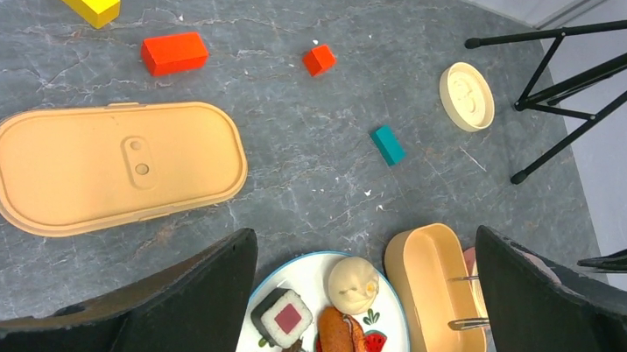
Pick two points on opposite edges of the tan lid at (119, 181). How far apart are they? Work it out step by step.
Physical span ≈ 10.3 cm
Opposite edges: (114, 104), (123, 224)
Span in pixels = sqrt((123 - 114)^2 + (224 - 104)^2) = 120 px
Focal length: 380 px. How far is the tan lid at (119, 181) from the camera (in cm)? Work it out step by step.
Depth = focal length * physical span / span in pixels = 380 * 10.3 / 120 = 32.6 cm
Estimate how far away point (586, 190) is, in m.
0.86
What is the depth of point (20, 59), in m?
0.30
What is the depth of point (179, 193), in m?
0.34
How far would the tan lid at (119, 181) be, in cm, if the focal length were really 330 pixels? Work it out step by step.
Depth = focal length * physical span / span in pixels = 330 * 10.3 / 120 = 28.3 cm
